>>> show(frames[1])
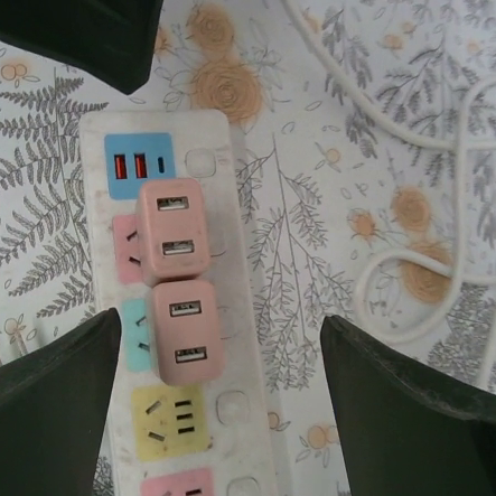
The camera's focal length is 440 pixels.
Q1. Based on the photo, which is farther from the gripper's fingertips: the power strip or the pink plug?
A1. power strip

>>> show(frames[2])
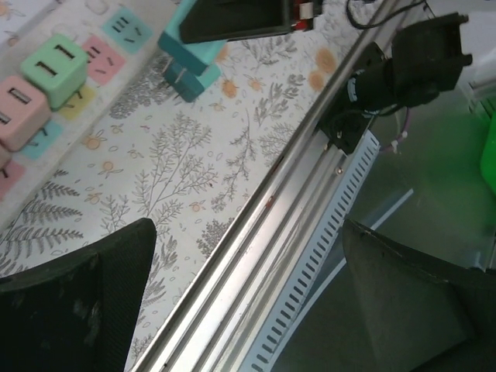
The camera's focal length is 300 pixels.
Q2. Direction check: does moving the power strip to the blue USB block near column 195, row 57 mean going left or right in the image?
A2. right

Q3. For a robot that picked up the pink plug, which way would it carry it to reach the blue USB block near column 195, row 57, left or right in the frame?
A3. right

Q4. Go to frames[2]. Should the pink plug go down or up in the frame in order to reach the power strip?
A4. up

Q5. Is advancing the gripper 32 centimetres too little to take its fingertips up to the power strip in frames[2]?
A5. No

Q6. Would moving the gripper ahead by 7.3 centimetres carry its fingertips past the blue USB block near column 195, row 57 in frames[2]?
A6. No

